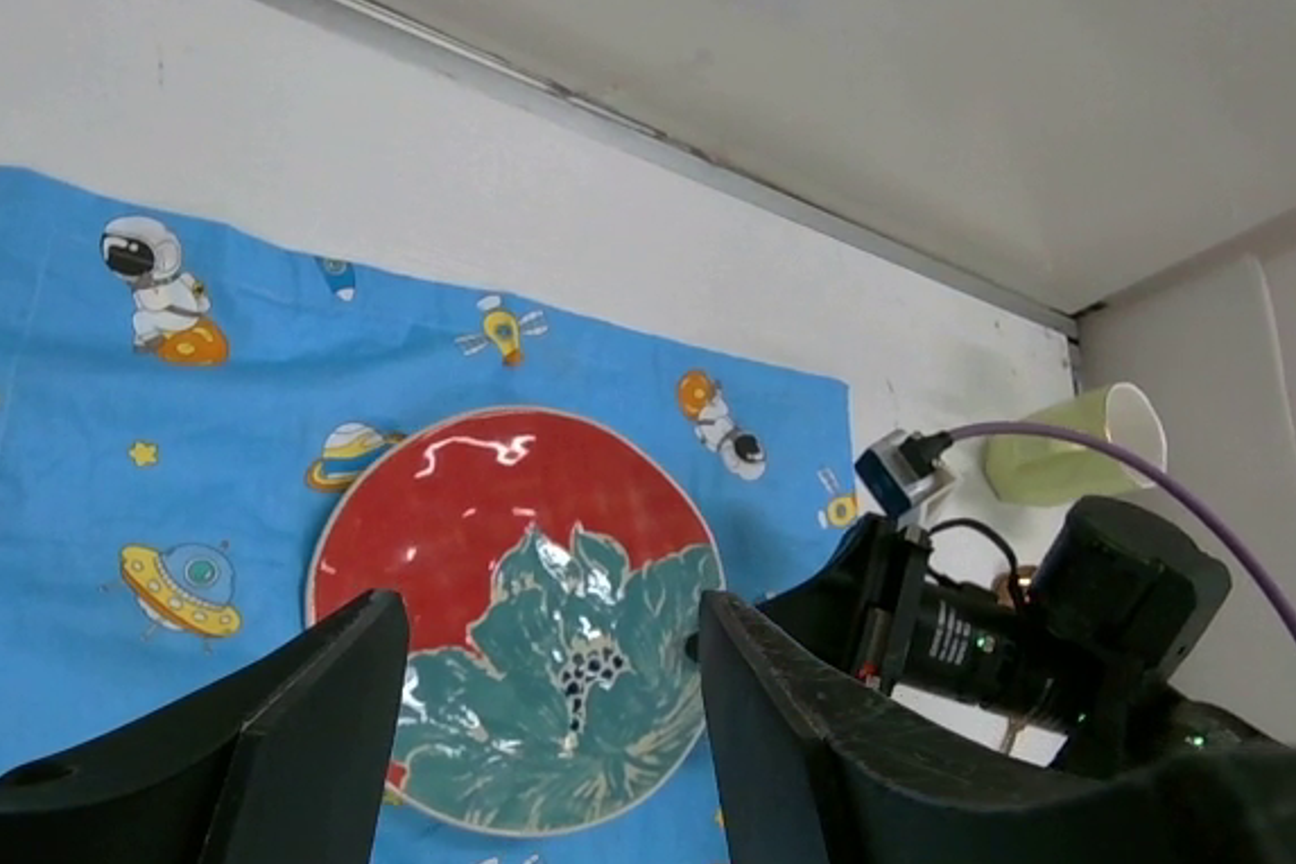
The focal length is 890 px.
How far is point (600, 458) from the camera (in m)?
0.52
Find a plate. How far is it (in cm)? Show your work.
Pixel: (553, 564)
Opposite edges: (435, 427), (626, 810)
Size in the image = √((626 - 435)² + (810 - 427)²) = 428 px
Actual size ≈ 22.6 cm
Depth = focal length × actual size / size in the image = 890 × 22.6 / 428 = 47.0 cm
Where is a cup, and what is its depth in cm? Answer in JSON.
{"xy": [1030, 469], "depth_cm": 69.1}
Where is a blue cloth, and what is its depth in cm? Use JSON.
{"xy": [80, 442], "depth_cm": 38.8}
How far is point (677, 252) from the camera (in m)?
0.61
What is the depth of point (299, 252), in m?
0.47
